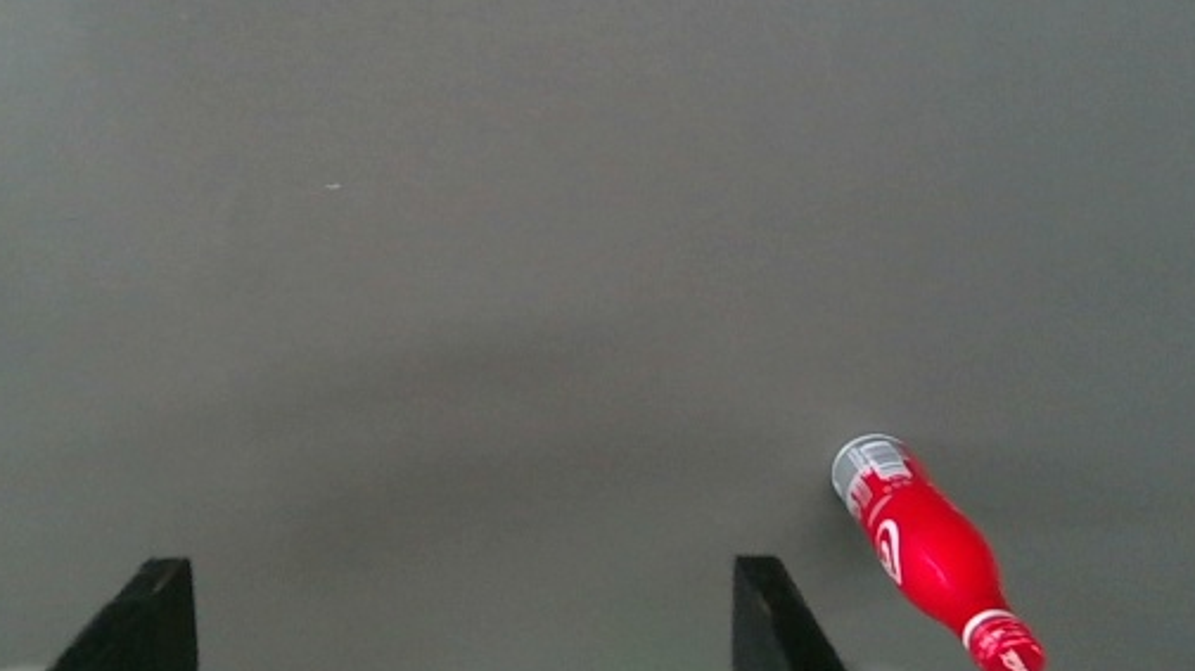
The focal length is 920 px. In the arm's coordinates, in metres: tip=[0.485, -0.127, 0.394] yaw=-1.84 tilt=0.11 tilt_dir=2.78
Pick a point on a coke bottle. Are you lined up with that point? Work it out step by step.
Coke bottle: pixel (935, 560)
Going straight down, the gripper lands at: (504, 191)
Offset right in the image ≈ 0.218 m
Offset up in the image ≈ -0.173 m
Image right, in the arm's axes = (cos(yaw), sin(yaw)) = (cos(-1.84), sin(-1.84)) = (-0.266, -0.964)
Image up, in the arm's axes = (-sin(yaw), cos(yaw)) = (0.964, -0.266)
Move = offset right * image right + offset up * image up = 0.218 * (-0.266, -0.964) + (-0.173) * (0.964, -0.266) = (-0.225, -0.164) m
New position = tip + move = (0.485, -0.127) + (-0.225, -0.164) = (0.260, -0.291) m
Distance to move = sqrt((-0.225)^2 + (-0.164)^2) = 0.278 m
Lined up (within 0.02 m)? 0.278 >= 0.02, so no
